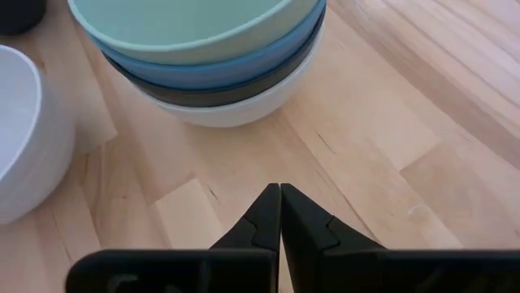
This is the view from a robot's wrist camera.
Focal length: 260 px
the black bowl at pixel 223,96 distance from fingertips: 74 millimeters
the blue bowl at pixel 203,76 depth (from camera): 139 millimeters
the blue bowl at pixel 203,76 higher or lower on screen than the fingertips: higher
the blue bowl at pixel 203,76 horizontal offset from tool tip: left 40 millimeters
